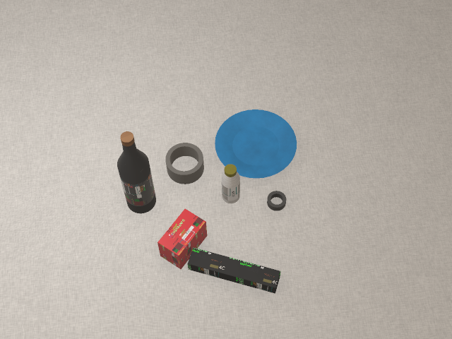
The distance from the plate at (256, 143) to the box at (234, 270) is 1.3 feet.
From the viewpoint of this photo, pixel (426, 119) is 6.9 feet away.
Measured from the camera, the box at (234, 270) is 6.0 feet away.
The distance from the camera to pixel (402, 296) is 6.0 feet.
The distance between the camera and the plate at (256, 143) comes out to 6.8 feet.
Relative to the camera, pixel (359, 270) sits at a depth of 6.2 feet.
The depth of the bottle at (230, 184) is 6.2 feet.
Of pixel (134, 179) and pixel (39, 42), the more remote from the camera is pixel (39, 42).
